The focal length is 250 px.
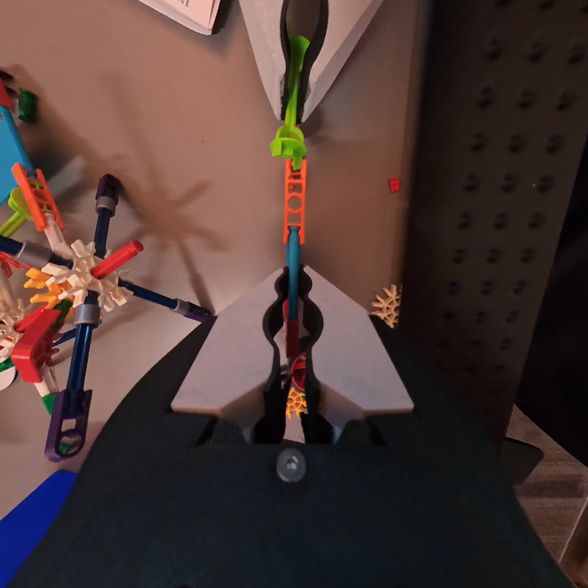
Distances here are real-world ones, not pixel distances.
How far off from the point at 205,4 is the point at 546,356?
38.4 centimetres

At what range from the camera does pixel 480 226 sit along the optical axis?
0.156 metres

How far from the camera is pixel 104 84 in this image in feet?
0.495

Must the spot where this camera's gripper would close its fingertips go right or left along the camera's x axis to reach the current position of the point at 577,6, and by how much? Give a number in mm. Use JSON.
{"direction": "right", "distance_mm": 145}

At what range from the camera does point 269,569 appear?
3.8 cm

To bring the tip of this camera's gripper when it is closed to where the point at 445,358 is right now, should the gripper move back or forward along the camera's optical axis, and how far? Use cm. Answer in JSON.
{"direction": "forward", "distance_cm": 3.1}

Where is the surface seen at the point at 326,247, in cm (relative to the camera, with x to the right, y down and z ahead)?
(2.4, -3.4, 18.0)

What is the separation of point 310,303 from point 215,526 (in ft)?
0.240

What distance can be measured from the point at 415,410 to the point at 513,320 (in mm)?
167

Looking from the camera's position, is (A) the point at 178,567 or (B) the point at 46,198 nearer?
(A) the point at 178,567

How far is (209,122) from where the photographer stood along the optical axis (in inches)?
6.20

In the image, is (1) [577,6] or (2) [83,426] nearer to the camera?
(2) [83,426]

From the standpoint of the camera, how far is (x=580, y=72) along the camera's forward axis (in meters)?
0.134

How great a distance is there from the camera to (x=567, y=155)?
14.6cm

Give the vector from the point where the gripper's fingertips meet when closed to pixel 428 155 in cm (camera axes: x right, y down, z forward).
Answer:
(8.2, -6.9, -0.1)

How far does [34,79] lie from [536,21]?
0.932 ft

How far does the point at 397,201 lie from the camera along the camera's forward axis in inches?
6.76

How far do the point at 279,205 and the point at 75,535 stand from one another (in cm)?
16.8

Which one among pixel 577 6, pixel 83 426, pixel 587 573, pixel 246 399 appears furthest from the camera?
pixel 587 573

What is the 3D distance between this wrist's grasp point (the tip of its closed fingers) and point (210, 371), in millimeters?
91

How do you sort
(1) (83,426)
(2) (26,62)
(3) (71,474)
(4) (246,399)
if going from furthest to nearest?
(3) (71,474) → (2) (26,62) → (1) (83,426) → (4) (246,399)

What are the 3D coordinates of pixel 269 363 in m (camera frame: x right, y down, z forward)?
(-0.008, 0.021, 0.075)

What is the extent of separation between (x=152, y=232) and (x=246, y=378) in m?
0.152

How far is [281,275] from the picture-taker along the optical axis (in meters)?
0.121

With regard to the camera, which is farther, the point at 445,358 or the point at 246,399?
the point at 445,358

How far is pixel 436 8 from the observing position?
0.447 feet

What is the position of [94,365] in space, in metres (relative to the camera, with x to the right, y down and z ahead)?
(-0.165, 0.059, 0.204)
